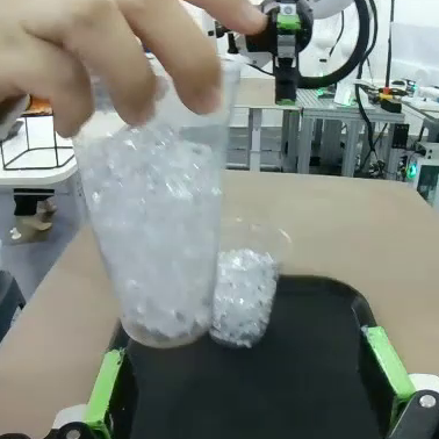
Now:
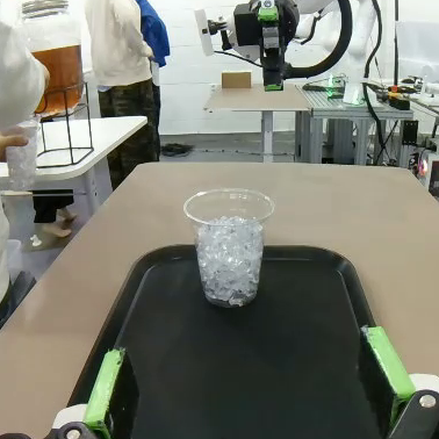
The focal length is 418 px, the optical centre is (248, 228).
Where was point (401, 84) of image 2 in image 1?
[392, 85]
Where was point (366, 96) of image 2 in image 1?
[358, 98]
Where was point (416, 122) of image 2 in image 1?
[407, 126]
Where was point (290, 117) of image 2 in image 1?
[278, 115]
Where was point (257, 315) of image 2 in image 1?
[267, 358]
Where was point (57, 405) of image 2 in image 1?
out of view
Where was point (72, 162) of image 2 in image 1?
[57, 164]
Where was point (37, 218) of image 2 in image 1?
[17, 211]
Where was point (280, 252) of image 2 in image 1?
[287, 282]
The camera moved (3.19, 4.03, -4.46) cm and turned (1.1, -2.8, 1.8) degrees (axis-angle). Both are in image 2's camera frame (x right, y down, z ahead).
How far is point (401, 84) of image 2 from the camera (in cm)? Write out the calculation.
Match in image 1: (392, 85)
Lens distortion: too large to triangulate
Depth ≈ 272.3 cm
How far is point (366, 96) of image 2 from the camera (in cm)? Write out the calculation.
Match in image 1: (358, 98)
Lens distortion: too large to triangulate
Depth ≈ 229.7 cm
